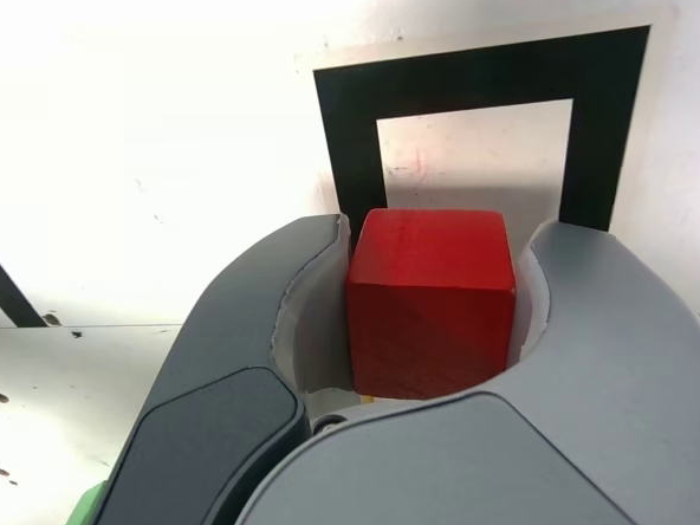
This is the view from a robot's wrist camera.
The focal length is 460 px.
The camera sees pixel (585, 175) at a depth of 15.7 centimetres.
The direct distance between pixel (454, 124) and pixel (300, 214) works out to 6.6 centimetres.
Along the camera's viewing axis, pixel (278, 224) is 18.5 centimetres out.
